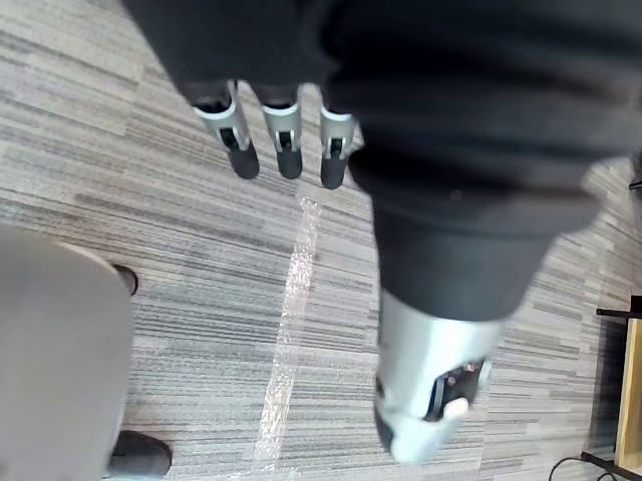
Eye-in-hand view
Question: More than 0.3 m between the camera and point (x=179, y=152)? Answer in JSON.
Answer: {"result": true}

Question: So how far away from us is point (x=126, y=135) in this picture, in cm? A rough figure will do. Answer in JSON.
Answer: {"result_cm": 49}

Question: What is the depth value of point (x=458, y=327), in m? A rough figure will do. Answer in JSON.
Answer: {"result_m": 0.08}

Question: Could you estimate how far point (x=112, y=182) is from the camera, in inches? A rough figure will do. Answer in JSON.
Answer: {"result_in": 19}

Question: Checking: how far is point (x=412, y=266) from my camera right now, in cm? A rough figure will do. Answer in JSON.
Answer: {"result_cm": 8}

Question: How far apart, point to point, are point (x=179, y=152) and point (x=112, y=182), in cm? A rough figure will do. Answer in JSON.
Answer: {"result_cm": 11}

